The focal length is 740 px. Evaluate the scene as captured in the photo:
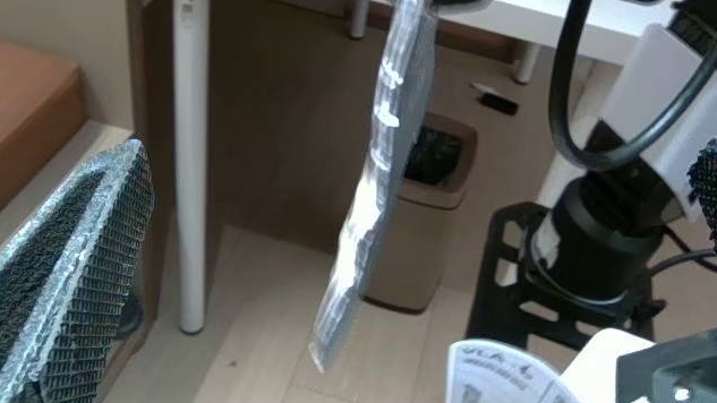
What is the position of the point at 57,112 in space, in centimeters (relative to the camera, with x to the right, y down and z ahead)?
(-34.9, -10.3, 85.6)

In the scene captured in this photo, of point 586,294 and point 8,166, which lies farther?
point 8,166

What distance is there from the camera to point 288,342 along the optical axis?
126.1 centimetres

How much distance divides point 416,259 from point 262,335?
0.955ft

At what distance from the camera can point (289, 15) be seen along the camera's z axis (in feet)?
6.68

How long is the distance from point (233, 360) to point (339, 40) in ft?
3.47

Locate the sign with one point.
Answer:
(391, 110)

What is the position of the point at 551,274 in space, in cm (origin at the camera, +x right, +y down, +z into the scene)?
(14.1, 5.4, 54.8)

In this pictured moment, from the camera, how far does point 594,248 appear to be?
518 mm

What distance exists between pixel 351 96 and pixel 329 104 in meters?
0.07

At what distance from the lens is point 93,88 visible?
0.91 meters

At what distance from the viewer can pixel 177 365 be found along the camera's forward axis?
1179 mm

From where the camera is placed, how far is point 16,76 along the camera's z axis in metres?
0.83

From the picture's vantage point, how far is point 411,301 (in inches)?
52.72

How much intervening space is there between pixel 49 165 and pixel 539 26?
1.873ft

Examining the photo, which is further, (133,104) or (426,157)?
(426,157)

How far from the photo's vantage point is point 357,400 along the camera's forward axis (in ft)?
3.98

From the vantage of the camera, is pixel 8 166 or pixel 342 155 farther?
pixel 342 155
